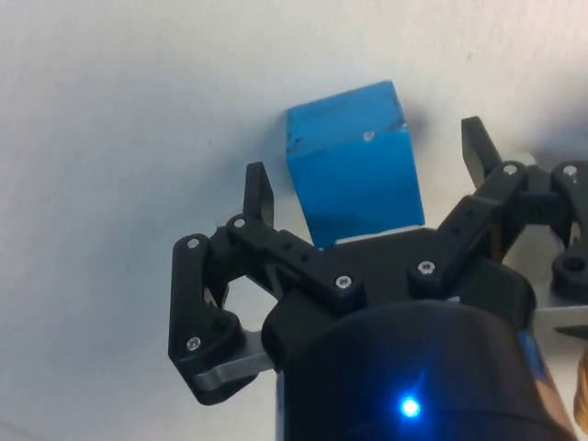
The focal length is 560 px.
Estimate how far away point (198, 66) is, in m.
0.251
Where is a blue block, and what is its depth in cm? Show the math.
Position in the image: (350, 158)
Opposite edges: (292, 179), (412, 151)
Span in pixels = sqrt((412 - 292)**2 + (179 - 151)**2) = 123 px
True span ~ 4.9 cm
Depth = focal length * true span / span in pixels = 560 * 4.9 / 123 = 22.3 cm
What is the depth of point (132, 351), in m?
0.364
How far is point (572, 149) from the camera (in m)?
0.276
